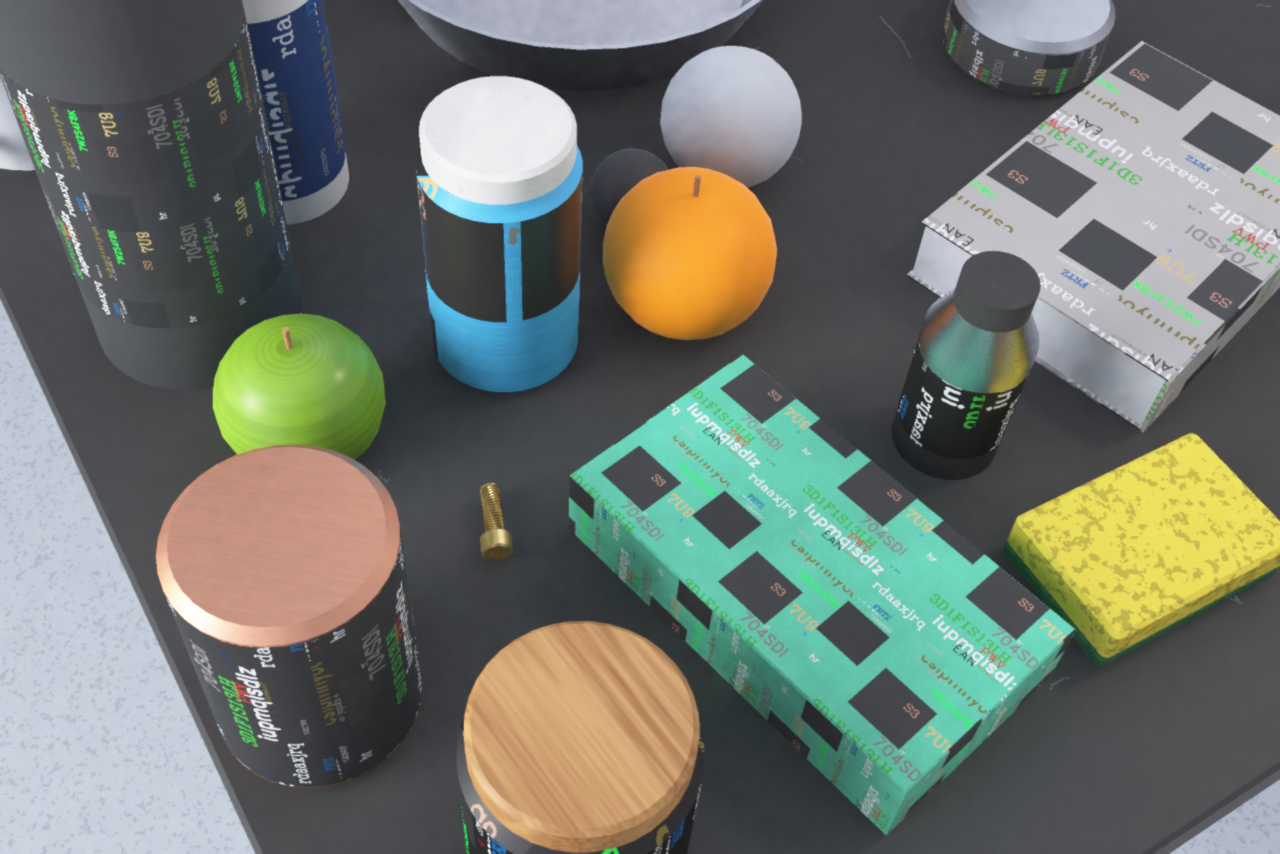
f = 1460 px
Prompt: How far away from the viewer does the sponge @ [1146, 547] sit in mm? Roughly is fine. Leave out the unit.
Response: 565

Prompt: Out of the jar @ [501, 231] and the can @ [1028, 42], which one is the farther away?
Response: can

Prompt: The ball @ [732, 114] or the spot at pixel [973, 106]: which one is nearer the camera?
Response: ball @ [732, 114]

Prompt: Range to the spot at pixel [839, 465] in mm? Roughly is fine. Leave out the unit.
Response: 564

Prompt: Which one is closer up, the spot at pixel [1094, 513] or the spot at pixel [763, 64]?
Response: spot at pixel [1094, 513]

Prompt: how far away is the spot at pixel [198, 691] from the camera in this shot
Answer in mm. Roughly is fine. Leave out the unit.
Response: 534

